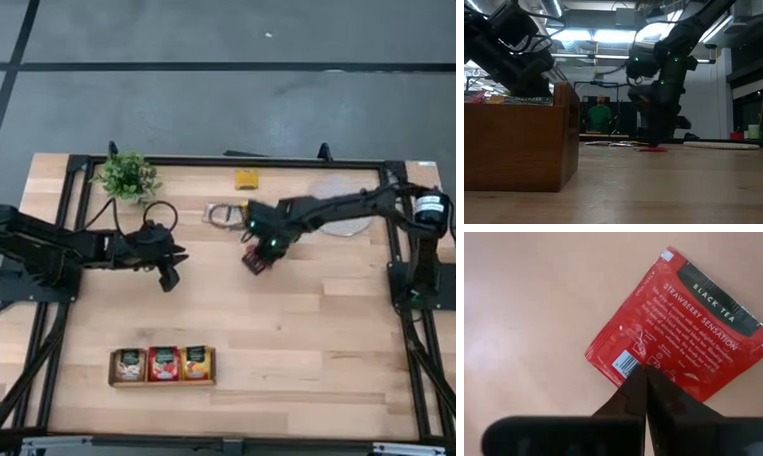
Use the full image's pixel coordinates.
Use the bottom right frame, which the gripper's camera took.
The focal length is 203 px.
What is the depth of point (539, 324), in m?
0.12
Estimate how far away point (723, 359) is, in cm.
8.9
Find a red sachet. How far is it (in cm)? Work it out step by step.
Position in the image: (681, 325)
Edges: (625, 300), (725, 385)
Apparent size = √((725 − 625)² + (385 − 300)²) = 131 px
Actual size ≈ 6.1 cm
Depth = focal length × actual size / apparent size = 203 × 6.1 / 131 = 9.5 cm
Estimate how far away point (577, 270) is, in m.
0.10
